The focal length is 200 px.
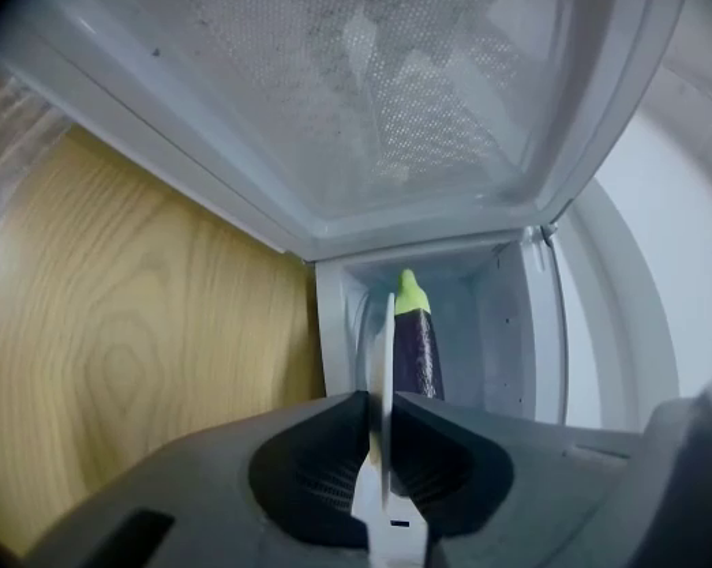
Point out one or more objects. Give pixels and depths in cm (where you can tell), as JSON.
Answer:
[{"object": "plate", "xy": [383, 343]}, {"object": "eggplant", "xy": [416, 352], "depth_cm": 13.0}]

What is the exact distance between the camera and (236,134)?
7.8cm

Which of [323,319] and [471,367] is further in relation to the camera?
[471,367]

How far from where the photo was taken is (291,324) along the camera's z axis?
19.9cm

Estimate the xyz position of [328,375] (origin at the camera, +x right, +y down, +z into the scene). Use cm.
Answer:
(-3.0, 9.3, 19.9)

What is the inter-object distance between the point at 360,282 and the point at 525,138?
222 mm

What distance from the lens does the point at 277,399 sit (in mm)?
159

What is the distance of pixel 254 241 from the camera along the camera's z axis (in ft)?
0.55

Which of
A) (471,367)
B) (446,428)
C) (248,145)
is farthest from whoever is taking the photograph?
(471,367)

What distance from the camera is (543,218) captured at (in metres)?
0.12

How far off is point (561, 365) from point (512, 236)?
12.9 cm

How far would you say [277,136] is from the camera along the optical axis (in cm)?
8.4

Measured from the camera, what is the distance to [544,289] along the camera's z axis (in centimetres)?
14.0

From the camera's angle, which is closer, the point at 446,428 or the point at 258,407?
the point at 446,428

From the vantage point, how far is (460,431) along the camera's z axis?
5.5 cm

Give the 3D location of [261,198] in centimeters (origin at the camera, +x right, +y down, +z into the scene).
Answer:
(-5.9, -5.3, 11.8)

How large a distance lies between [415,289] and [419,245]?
55 mm

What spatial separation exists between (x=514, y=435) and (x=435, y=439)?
0.093 feet
